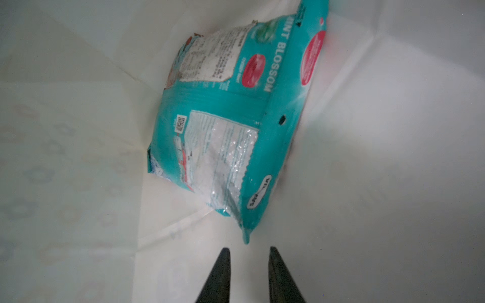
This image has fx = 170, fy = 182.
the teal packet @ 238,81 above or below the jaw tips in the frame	above
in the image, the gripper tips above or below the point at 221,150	below
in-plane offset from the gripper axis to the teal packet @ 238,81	left by 0.3 cm, up by 8.0 cm
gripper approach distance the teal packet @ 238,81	4.5 cm
